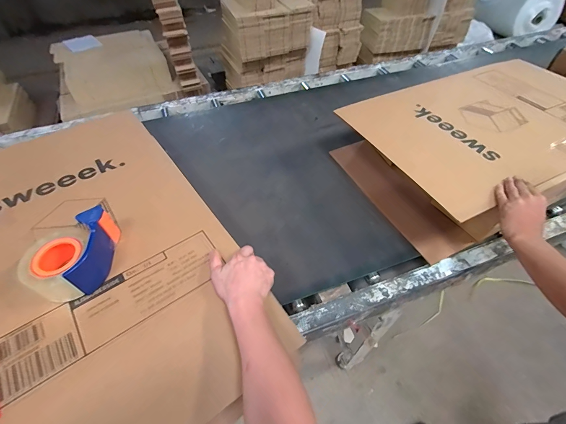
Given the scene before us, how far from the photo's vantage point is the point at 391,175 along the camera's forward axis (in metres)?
0.905

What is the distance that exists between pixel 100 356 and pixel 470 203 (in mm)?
739

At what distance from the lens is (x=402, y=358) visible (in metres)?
1.337

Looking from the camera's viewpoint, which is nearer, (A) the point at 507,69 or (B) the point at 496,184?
(B) the point at 496,184

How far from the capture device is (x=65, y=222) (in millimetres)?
603

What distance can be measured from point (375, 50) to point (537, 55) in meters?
1.182

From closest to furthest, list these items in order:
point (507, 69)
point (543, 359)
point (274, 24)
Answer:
point (507, 69) → point (543, 359) → point (274, 24)

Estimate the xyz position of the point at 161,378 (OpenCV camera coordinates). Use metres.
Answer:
(-0.175, 0.241, 0.428)

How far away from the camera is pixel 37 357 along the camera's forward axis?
439 mm

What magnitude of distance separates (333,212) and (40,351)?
26.24 inches

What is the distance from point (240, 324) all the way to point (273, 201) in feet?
1.504

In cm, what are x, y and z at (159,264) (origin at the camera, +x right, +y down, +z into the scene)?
(-22.7, 9.6, 54.2)

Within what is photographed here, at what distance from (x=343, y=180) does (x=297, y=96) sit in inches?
19.17

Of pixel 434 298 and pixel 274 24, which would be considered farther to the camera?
pixel 274 24

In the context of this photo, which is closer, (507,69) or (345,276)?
(345,276)

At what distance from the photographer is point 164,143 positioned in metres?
0.957

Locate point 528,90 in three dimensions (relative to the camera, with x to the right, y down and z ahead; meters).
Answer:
(0.776, -0.384, 0.938)

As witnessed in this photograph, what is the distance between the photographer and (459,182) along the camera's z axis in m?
0.688

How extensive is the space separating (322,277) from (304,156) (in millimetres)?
419

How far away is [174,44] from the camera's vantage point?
5.790ft

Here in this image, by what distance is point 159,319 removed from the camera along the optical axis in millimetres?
479

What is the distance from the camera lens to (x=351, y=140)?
1018 mm

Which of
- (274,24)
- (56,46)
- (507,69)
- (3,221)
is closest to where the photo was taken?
(3,221)
